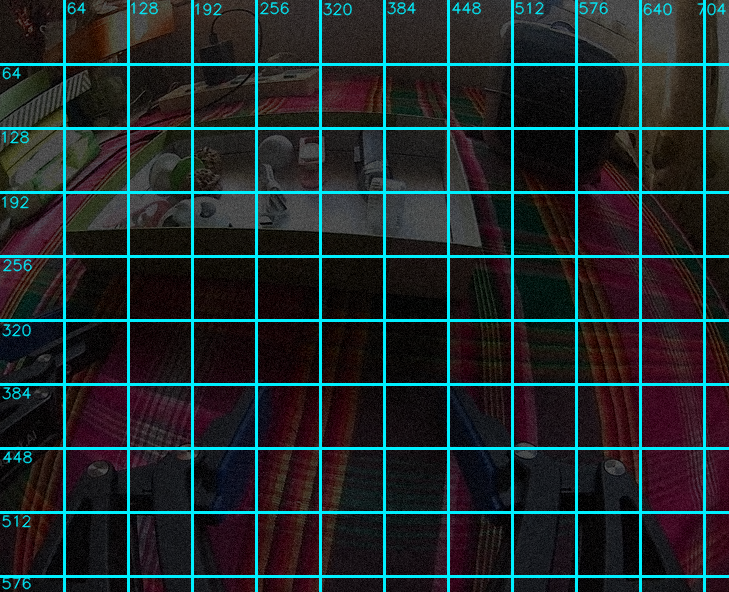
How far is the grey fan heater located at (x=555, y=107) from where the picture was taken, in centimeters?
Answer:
approximately 19.3 centimetres
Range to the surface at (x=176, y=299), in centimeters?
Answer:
approximately 15.1 centimetres
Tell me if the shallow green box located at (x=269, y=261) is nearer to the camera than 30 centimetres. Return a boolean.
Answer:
true
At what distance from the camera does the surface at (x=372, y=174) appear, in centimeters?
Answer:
approximately 18.1 centimetres
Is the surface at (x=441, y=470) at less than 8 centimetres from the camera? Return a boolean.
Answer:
false
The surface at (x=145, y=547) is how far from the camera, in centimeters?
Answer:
approximately 7.5 centimetres
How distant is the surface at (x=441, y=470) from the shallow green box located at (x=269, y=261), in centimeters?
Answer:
approximately 11.2 centimetres
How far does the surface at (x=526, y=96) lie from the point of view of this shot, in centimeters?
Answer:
approximately 20.0 centimetres
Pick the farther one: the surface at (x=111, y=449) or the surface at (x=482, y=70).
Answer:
the surface at (x=482, y=70)
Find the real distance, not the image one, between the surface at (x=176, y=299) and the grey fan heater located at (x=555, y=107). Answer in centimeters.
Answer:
approximately 29.2 centimetres
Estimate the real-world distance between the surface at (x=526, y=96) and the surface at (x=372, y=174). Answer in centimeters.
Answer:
approximately 15.2 centimetres
